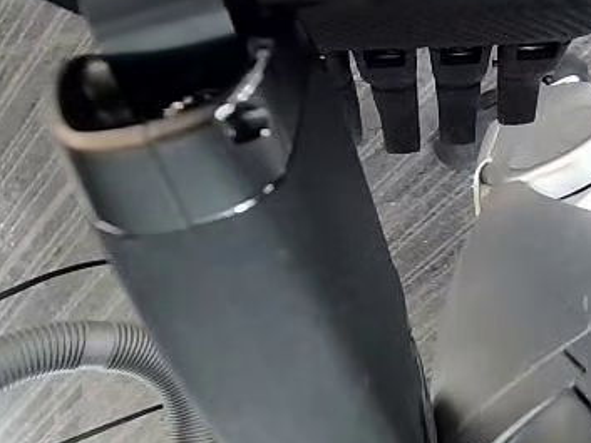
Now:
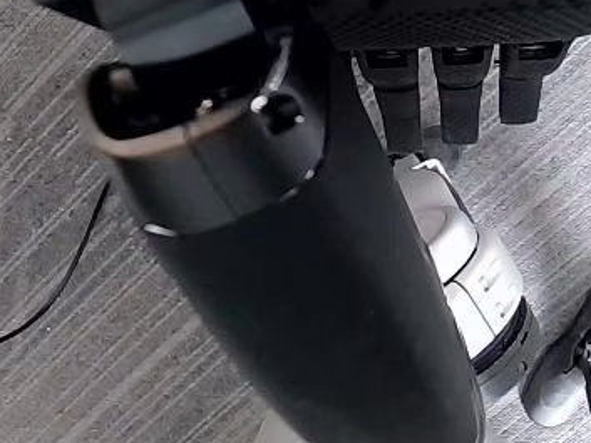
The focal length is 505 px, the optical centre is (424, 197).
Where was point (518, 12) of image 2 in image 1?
on the gripper
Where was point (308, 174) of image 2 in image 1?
on the gripper
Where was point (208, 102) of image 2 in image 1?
on the gripper
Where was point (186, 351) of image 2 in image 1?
hidden
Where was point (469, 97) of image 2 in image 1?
on the gripper
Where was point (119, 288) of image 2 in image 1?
hidden
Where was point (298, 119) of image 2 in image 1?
on the gripper
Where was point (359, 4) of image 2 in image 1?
on the gripper
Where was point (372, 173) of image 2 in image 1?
on the gripper
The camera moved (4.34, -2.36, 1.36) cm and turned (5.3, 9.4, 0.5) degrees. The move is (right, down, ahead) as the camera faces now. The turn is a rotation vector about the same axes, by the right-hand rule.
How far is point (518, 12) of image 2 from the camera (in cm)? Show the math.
In image 1: it moves with the camera, so can't triangulate
Depth by eye ~ 7.2 cm
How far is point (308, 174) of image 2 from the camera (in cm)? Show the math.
In image 1: it moves with the camera, so can't triangulate
Depth by eye ~ 6.7 cm
